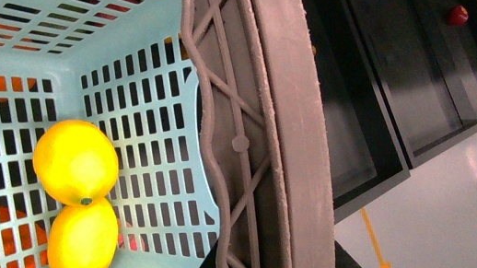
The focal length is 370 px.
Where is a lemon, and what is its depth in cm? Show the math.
Pixel: (75, 157)
Endpoints: (54, 124), (96, 198)
Span in pixels = √((96 − 54)² + (198 − 124)²) = 85 px
Physical span ≈ 6.7 cm
Depth = focal length × physical span ÷ span in pixels = 370 × 6.7 ÷ 85 = 29.2 cm
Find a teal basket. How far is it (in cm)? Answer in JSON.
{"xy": [63, 19], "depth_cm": 26.5}
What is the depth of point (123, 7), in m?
0.268
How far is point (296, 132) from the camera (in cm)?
6.9
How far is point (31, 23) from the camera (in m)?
0.261
